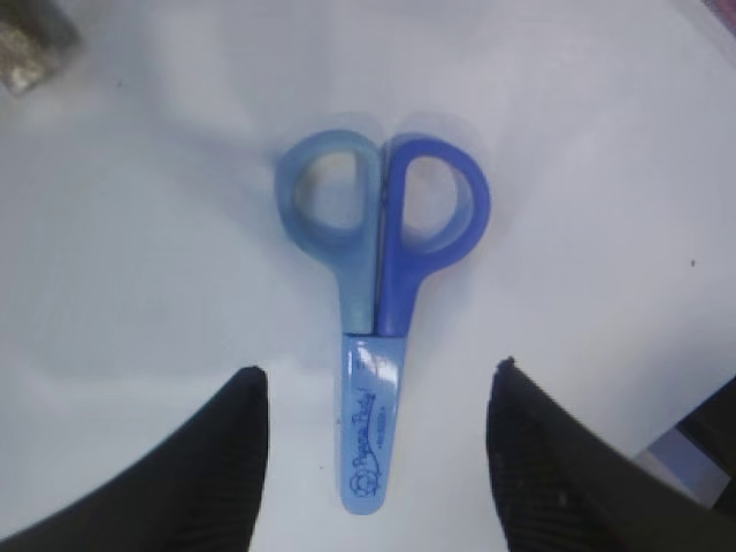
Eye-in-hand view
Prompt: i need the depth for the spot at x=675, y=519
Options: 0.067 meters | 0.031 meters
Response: 0.067 meters

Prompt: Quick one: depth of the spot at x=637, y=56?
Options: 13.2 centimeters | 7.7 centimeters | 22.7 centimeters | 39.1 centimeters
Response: 13.2 centimeters

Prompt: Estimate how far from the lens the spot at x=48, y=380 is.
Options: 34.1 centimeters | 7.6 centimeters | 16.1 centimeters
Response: 16.1 centimeters

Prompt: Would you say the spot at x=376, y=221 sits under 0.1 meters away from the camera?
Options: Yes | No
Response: No

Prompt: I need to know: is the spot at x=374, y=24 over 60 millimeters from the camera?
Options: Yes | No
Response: Yes

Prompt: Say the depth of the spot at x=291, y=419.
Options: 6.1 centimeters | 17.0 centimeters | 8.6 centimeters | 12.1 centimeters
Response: 17.0 centimeters

